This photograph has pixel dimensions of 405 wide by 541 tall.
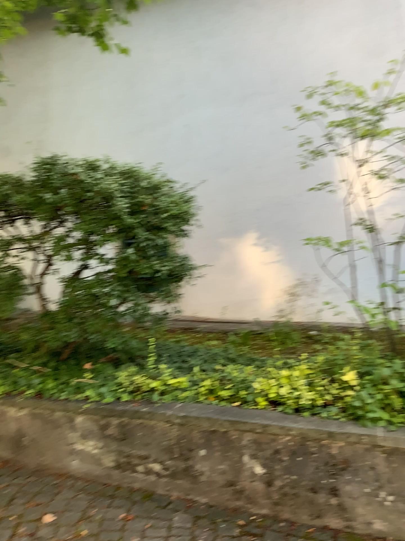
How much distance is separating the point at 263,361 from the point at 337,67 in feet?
6.63

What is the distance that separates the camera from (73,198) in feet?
9.16

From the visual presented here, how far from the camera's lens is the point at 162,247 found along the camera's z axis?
277cm

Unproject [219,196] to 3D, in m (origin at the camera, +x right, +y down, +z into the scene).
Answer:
(0.15, -0.56, 3.67)

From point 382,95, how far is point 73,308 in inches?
98.6

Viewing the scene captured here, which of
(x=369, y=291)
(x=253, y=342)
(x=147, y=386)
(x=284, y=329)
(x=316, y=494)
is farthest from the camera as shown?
(x=369, y=291)

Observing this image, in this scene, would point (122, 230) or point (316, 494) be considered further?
point (122, 230)

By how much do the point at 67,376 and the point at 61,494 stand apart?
77cm

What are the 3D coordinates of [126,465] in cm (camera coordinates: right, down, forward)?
(-43, 115, 259)

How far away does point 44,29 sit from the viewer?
399 cm

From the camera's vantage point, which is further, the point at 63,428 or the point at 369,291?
the point at 369,291

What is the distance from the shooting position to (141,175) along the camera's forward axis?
2.69 m

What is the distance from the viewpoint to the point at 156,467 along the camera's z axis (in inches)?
99.0

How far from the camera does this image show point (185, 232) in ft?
9.34

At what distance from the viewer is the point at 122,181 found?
264 centimetres

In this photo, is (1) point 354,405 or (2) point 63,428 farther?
(2) point 63,428

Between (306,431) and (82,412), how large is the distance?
1380 millimetres

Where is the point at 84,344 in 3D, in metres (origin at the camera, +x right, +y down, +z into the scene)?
(-0.87, 0.59, 3.33)

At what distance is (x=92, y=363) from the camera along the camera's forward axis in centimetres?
315

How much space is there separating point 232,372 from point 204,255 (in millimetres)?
828

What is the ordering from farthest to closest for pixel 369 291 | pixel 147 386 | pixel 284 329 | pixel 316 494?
pixel 369 291, pixel 284 329, pixel 147 386, pixel 316 494

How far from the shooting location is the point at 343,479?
2.10 metres

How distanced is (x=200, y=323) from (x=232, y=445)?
6.24 feet
